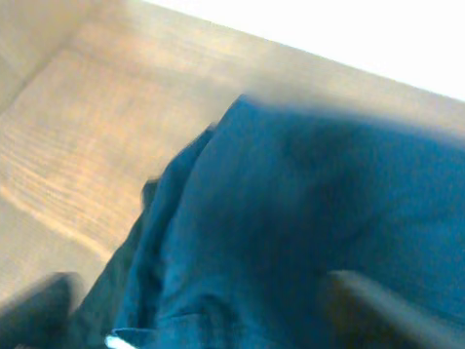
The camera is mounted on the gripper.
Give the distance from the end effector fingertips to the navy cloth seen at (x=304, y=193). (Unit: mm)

163

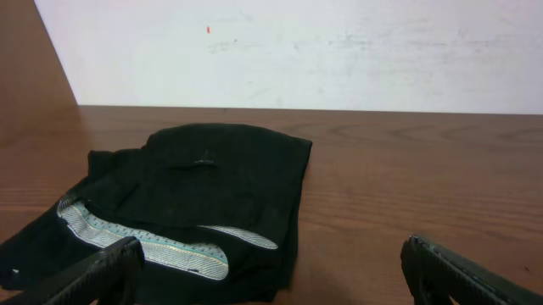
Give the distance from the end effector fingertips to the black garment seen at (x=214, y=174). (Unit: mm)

250

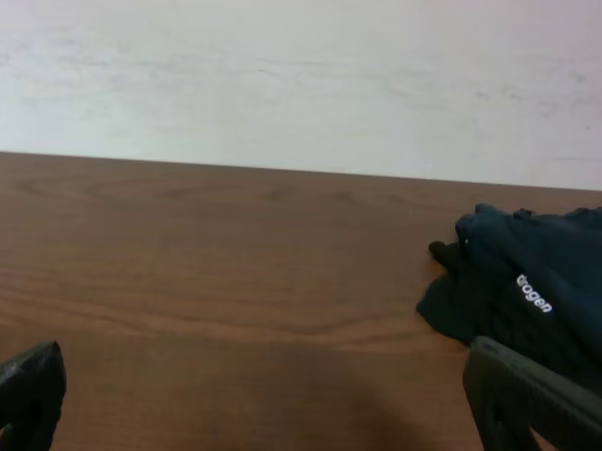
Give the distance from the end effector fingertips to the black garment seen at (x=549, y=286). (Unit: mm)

320

